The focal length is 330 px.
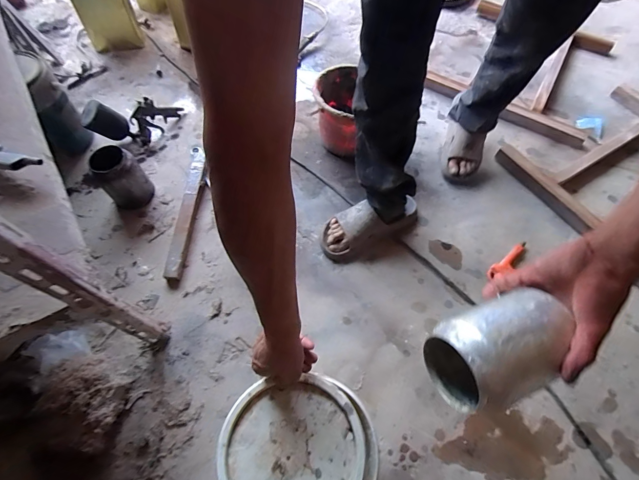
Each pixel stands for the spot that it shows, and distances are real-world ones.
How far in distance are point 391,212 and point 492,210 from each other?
327mm

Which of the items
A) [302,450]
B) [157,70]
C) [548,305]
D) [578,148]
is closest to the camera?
[548,305]

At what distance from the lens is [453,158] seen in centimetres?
92.9

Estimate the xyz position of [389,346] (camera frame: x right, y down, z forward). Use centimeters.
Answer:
(15.5, 23.5, 72.1)

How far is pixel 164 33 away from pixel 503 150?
4.302ft

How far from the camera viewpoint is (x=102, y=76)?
1.115 metres

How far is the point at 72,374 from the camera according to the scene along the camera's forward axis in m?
0.594

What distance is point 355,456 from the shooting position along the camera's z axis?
0.460 meters

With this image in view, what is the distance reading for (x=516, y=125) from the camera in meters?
1.088

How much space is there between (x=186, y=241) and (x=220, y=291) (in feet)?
0.491

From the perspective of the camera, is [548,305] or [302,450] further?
[302,450]

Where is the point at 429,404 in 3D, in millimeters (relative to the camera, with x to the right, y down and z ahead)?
(227, 337, 669)

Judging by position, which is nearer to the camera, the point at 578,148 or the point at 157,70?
the point at 578,148

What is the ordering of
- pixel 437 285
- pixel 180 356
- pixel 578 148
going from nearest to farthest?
pixel 180 356, pixel 437 285, pixel 578 148

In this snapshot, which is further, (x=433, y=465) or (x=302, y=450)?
(x=433, y=465)

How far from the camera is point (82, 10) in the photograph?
1.070 metres

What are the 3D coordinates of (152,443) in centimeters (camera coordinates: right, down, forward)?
(-31.7, 38.5, 62.2)

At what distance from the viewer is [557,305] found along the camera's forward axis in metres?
0.352

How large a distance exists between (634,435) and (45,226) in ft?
3.764

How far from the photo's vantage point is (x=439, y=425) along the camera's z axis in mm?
652

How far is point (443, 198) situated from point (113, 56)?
124.9 cm

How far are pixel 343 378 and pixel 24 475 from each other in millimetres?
598

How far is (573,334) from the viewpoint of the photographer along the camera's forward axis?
1.109ft
